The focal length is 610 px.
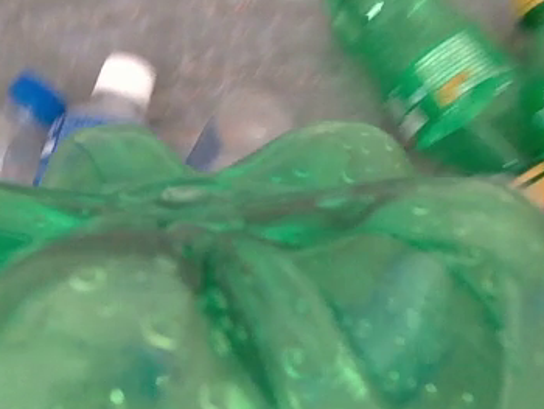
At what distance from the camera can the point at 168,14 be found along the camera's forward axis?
38.7cm

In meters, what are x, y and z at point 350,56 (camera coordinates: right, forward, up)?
(0.046, 0.377, 0.089)

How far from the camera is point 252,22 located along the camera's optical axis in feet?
1.263

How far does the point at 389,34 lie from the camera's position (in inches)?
12.69

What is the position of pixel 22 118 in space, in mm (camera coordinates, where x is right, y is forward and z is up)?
(-136, 322, 47)

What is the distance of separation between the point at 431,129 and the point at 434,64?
32 millimetres

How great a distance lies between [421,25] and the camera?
0.318 meters

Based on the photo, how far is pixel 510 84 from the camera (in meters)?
0.311

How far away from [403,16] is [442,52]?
29mm

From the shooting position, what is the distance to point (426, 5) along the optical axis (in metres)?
0.322

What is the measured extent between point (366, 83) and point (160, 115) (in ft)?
0.406

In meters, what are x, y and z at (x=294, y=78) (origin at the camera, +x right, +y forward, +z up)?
(0.013, 0.373, 0.075)

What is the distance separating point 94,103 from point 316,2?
159 millimetres

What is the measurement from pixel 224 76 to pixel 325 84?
6.1cm

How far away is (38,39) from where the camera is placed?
0.383 metres

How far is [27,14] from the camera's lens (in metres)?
0.389

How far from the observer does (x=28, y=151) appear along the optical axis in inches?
12.38
